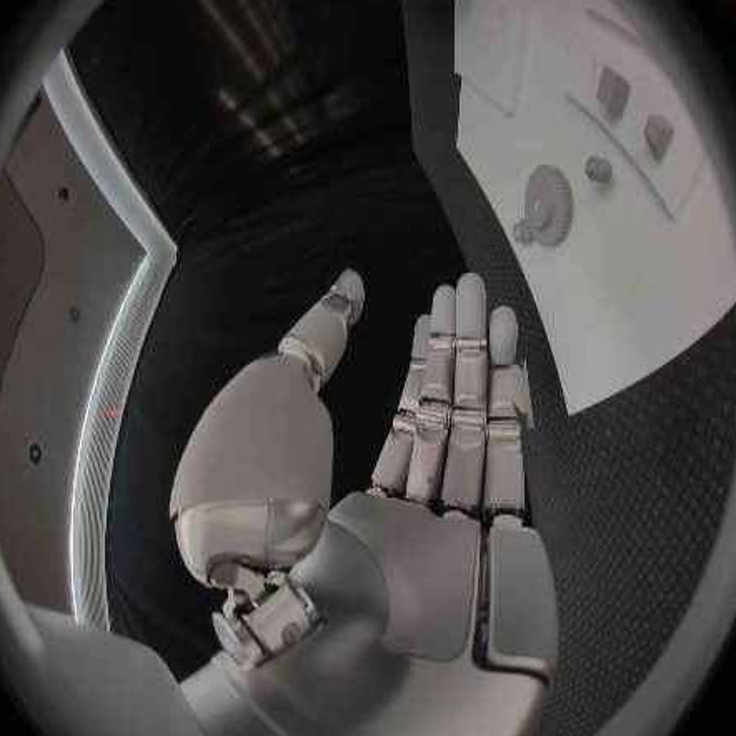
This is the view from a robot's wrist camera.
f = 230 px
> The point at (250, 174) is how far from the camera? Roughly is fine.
~41 inches
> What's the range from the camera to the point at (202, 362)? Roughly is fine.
~35 inches
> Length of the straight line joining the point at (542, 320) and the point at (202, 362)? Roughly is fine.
~47 inches
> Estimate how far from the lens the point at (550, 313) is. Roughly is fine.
~8 inches
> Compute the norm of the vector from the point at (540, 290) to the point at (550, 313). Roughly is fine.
~1 inch
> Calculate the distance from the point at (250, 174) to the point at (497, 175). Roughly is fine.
~54 inches
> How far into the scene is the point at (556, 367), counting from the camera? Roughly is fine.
~8 inches
